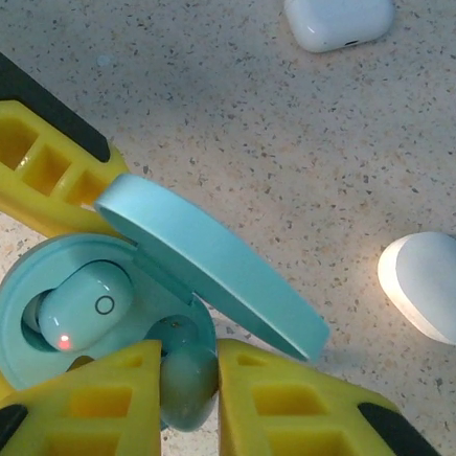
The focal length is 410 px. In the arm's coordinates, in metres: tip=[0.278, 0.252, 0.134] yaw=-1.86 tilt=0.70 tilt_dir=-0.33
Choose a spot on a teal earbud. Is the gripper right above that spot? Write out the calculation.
Teal earbud: pixel (189, 402)
Spot straight below the gripper: (189, 361)
Offset right in the image ≈ 0.000 m
Offset up in the image ≈ -0.006 m
Image right, in the arm's axes = (cos(yaw), sin(yaw)) = (cos(-1.86), sin(-1.86)) = (-0.285, -0.958)
Image up, in the arm's axes = (-sin(yaw), cos(yaw)) = (0.958, -0.285)
Move = offset right × image right + offset up × image up = 0.000 × (-0.285, -0.958) + (-0.006) × (0.958, -0.285) = (-0.006, 0.002) m
Target = tip + move = (0.278, 0.252) + (-0.006, 0.002) = (0.272, 0.254) m
Distance to move = √((-0.006)² + 0.002²) = 0.006 m
Lined up (within 0.02 m)? 0.006 < 0.02, so yes
